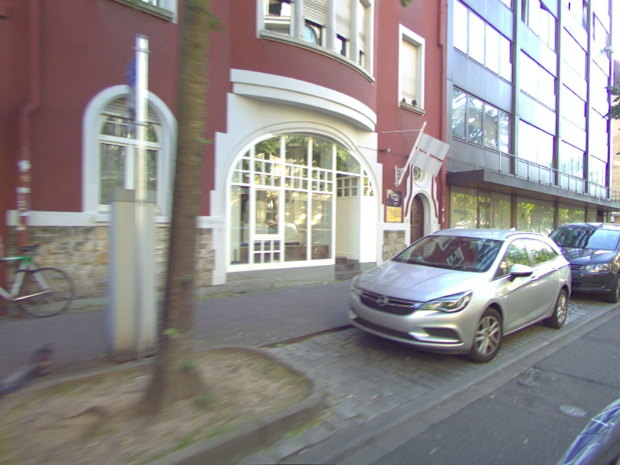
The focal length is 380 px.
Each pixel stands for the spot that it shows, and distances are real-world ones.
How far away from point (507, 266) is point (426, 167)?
207 inches

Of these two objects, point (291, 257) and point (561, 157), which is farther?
point (561, 157)

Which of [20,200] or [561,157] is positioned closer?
[20,200]

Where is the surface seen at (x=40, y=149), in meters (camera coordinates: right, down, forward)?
(-3.94, -1.16, 5.45)

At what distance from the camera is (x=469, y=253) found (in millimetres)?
7060

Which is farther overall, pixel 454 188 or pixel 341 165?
pixel 454 188

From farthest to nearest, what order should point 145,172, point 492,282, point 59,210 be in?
1. point 145,172
2. point 59,210
3. point 492,282

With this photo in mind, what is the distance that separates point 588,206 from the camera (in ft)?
83.9

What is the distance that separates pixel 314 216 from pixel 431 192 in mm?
4538

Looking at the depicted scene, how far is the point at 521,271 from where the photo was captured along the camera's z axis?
493cm

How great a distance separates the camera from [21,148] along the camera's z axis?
17.0 ft

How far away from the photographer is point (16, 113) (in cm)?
523

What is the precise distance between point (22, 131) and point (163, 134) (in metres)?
2.19

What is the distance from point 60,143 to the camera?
5.61 metres

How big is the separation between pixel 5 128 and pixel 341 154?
7196 millimetres

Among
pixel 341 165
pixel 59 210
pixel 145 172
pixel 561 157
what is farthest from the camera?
pixel 561 157

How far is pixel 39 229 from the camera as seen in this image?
5444 millimetres

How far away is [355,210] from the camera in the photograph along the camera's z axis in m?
10.5

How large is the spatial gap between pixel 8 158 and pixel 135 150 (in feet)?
7.17

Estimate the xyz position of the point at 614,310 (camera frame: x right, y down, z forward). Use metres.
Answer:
(5.90, 1.45, 7.72)

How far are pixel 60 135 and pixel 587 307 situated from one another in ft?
32.3

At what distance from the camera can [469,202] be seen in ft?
48.1

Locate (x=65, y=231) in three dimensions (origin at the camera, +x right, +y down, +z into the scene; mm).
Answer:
(-3685, -9, 5656)
